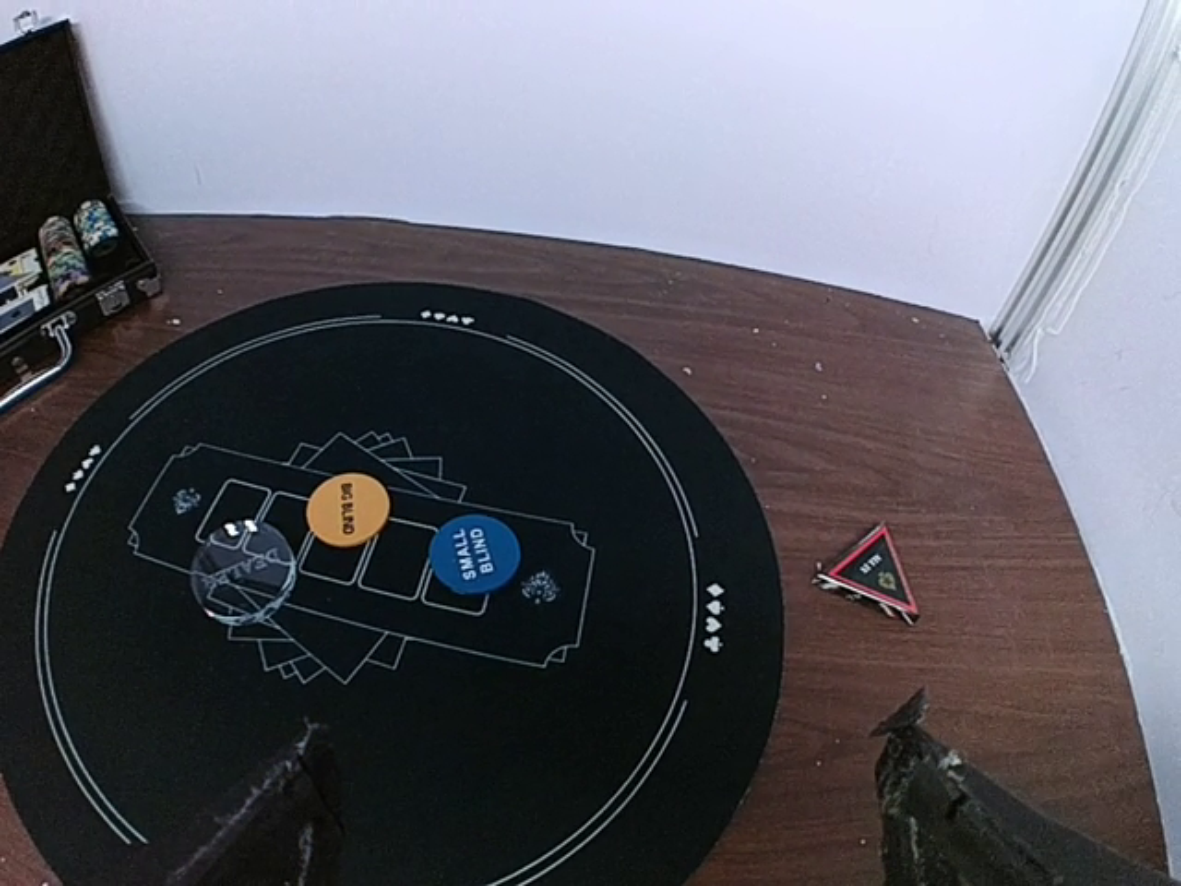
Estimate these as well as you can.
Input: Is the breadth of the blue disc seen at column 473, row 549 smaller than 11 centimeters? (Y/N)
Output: Y.
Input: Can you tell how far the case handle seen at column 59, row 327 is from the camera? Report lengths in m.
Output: 0.371
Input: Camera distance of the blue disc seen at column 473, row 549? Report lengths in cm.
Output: 32.6
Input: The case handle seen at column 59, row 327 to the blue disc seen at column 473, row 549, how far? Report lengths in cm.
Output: 40.1
